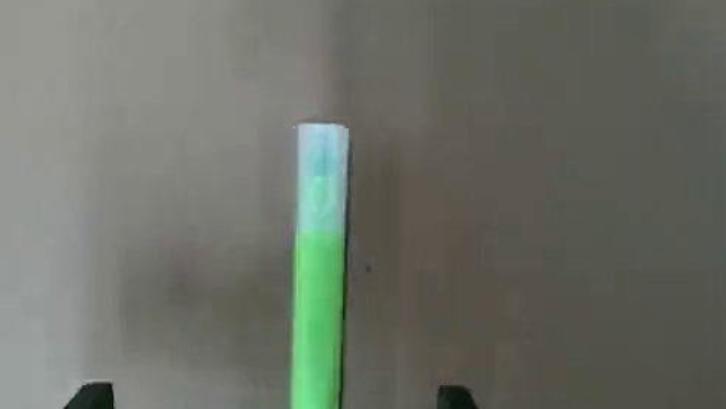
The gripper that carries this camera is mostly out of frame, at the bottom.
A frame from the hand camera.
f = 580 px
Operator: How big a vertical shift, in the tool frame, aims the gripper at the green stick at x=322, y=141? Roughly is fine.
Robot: In the wrist view, the vertical jog that puts the tool tip in line with the green stick is 68 millimetres up.
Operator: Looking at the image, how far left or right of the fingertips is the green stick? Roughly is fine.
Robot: The lateral move that lines the hand up with the green stick is 12 millimetres right.
